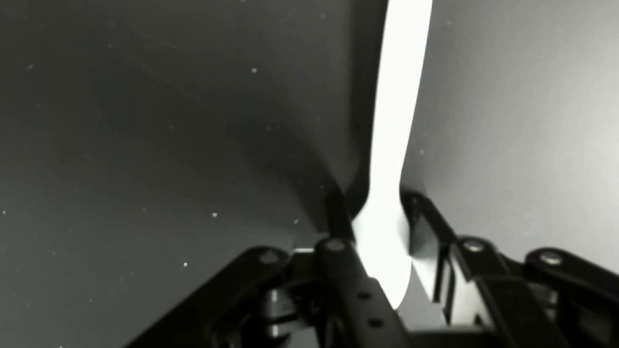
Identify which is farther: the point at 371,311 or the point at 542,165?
the point at 542,165

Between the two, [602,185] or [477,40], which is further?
[602,185]

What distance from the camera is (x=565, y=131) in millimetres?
162

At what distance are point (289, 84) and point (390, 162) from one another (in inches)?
1.77

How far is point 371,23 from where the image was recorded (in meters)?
0.15

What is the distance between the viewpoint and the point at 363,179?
0.17 meters

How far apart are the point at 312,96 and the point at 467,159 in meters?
0.06

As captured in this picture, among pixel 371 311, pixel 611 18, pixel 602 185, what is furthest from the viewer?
pixel 602 185

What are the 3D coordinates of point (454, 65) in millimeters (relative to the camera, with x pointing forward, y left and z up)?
(151, -48, 36)

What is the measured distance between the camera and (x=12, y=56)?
14.6cm

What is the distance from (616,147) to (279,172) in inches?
4.73

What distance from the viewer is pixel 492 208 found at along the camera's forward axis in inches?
6.77

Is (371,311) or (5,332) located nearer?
(371,311)

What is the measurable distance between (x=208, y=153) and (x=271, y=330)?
6.9 cm

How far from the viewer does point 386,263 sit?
0.17m

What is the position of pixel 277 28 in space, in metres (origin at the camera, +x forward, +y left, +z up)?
(0.145, 0.010, 0.047)

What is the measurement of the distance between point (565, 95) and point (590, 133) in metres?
0.02

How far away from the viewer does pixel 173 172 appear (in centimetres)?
16.3

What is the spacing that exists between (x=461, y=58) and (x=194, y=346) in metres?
0.12

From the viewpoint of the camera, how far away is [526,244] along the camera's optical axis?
0.586ft

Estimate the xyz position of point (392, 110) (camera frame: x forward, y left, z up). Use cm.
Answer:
(15.6, -2.8, 2.2)

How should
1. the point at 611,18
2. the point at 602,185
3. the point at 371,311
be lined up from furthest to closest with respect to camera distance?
the point at 602,185, the point at 611,18, the point at 371,311

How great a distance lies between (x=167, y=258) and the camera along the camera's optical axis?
0.580 ft
